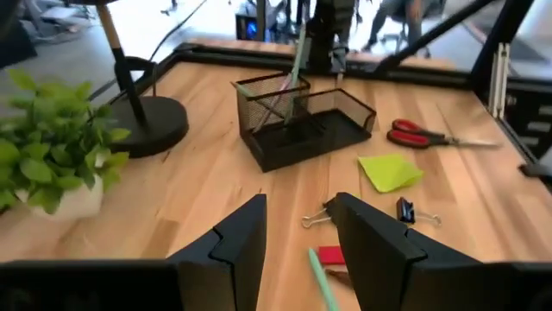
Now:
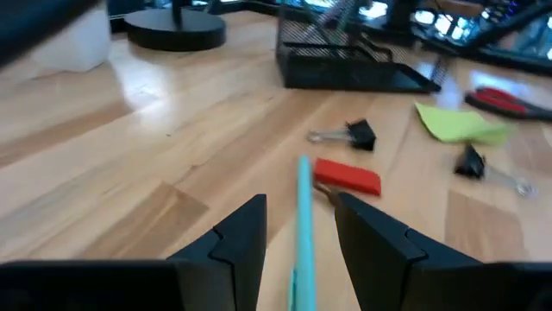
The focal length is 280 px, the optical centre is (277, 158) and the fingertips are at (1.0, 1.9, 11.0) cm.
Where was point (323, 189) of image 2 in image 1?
[333, 273]
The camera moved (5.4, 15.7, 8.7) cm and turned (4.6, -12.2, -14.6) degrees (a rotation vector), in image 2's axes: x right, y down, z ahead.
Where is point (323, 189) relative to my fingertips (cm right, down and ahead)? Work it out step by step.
Match in image 1: (333, 273)
Lens distortion: small
Corrected for the turn = (333, 273) rotated by (-4.6, 12.2, 14.6) degrees = (364, 327)
Disparity in y = 327 - 189 = 138 px
Pixels from centre = 327 - 158 = 169 px
Depth = (focal length * move down - pixels from centre * move ahead) / disparity = (280 * 15.7 - 169 * 8.7) / 138 = (4396 - 1470.3) / 138 = 2925.7 / 138 = 21.2 cm
Right of the camera = (x - centre x) * depth / focal length = (323 - 277) * 21.2 / 280 = 3.5 cm
Down from the camera = (y - centre y) * depth / focal length = (189 - 158) * 21.2 / 280 = 2.3 cm
From the fingertips = (right, down, depth) - fingertips = (3.5, 2.3, 21.2) - (1.0, 1.9, 11.0) = (2.5, 0.4, 10.2) cm
Between the fingers? no
